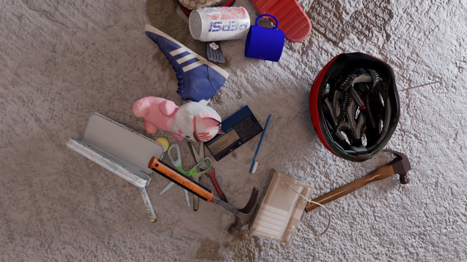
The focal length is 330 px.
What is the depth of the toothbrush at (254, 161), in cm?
89.8
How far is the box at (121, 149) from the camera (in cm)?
81.2
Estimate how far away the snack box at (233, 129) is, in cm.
87.9
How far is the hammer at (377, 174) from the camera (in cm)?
93.3
